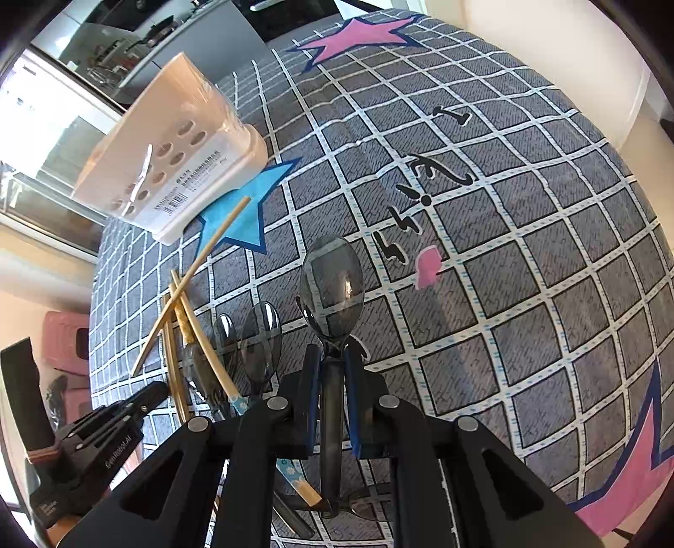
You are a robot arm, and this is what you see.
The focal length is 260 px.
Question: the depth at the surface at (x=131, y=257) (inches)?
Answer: 11.3 inches.

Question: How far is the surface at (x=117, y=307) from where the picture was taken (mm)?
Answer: 274 millimeters.

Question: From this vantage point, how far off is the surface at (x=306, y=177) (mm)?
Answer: 189 millimeters.

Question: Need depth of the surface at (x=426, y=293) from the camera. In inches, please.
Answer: 5.2 inches.

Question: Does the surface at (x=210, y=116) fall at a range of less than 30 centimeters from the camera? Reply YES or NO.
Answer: YES.

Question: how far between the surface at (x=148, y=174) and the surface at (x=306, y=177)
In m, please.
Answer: 0.135 meters.

